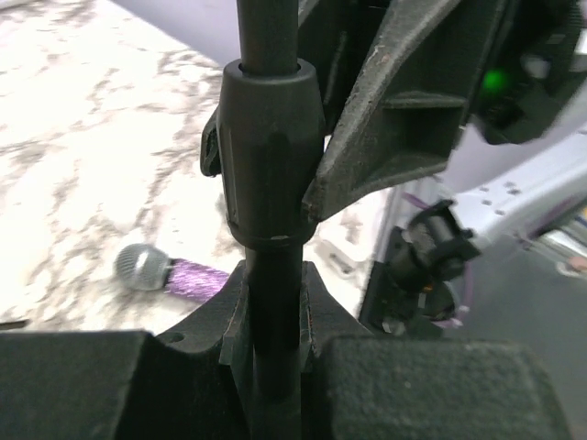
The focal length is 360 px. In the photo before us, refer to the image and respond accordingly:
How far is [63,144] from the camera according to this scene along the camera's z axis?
46.8 cm

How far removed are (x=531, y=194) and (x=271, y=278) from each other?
1.283ft

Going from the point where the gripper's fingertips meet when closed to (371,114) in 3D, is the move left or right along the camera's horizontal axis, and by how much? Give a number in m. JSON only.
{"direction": "right", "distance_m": 0.026}

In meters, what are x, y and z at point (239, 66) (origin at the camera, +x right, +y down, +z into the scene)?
(-0.013, -0.036, 0.082)

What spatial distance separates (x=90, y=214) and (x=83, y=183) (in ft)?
0.16

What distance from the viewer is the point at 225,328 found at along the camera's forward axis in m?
0.08

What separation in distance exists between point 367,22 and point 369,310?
413mm

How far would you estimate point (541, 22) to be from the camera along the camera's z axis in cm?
18.0

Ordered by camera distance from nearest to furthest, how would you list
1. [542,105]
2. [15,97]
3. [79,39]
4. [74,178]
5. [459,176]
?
[542,105]
[74,178]
[15,97]
[79,39]
[459,176]

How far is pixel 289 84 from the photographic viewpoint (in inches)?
3.00

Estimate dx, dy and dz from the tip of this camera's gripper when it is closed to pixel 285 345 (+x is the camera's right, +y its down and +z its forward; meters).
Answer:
(0.003, 0.019, -0.035)

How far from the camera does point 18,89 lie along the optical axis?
1.616 feet

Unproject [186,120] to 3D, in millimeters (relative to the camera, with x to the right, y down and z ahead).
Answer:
(-178, -169, 582)

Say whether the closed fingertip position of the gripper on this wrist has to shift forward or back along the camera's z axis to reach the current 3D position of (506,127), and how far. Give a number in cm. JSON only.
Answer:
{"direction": "forward", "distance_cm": 6.7}

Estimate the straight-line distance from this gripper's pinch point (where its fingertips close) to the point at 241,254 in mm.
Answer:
330

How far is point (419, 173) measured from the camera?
12.6cm

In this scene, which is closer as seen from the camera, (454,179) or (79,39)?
(79,39)

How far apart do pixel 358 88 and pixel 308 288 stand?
0.06 meters

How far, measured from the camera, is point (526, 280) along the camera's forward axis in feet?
2.20

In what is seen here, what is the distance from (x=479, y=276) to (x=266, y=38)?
25.68 inches

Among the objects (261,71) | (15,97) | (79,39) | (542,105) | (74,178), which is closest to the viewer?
(261,71)

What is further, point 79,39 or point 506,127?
point 79,39

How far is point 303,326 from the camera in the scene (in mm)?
83

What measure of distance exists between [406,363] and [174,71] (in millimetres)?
715

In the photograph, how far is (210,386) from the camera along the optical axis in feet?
0.17

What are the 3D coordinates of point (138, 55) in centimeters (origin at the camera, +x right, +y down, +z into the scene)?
(-28.2, -30.1, 63.4)
